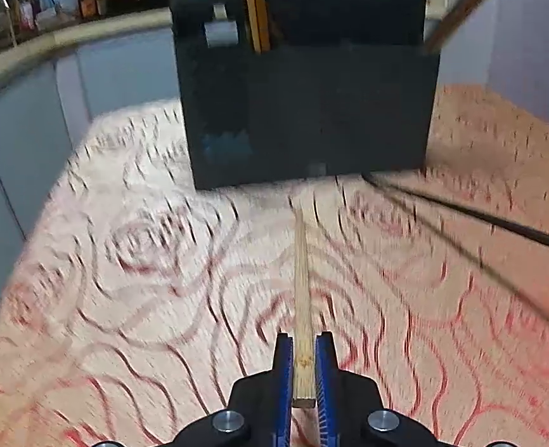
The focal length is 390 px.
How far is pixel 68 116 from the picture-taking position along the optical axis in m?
1.084

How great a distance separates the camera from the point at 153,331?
0.207m

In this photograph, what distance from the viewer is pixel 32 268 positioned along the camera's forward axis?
0.843 feet

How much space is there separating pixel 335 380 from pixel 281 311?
0.407 ft

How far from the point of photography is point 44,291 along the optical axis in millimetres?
235

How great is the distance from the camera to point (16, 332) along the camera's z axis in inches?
8.06

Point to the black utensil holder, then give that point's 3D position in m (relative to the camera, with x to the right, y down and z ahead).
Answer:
(309,115), at (0.027, -0.085, 0.297)

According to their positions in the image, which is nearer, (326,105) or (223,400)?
(223,400)

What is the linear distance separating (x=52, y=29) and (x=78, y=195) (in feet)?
3.921

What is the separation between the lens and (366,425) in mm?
74

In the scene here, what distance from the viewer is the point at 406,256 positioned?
0.249 meters

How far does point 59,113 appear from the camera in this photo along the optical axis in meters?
1.040

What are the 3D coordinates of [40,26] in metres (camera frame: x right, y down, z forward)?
(-0.850, -0.720, 1.092)

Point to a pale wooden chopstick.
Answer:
(300, 299)

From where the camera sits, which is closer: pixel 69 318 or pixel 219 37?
pixel 69 318

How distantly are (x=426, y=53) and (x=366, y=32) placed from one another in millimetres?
57

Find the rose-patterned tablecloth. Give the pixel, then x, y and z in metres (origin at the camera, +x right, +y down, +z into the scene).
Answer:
(148, 311), at (-0.076, 0.051, 0.220)

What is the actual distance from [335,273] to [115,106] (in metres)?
1.081

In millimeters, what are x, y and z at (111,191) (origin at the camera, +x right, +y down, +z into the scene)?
(-151, -31, 339)
